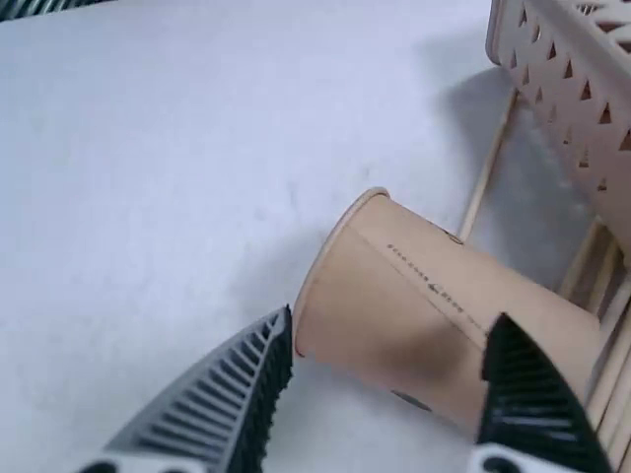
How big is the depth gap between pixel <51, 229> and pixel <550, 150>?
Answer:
Roughly 5.8 cm.
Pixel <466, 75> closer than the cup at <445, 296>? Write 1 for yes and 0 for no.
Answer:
0
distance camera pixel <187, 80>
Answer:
Roughly 37.5 cm.
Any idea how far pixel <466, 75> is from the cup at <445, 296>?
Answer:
Roughly 20.8 cm.
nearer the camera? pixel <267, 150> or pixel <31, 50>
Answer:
Pixel <267, 150>.
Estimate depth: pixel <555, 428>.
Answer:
Roughly 8.3 cm.
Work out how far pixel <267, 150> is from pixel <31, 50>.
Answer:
Roughly 33.9 cm.
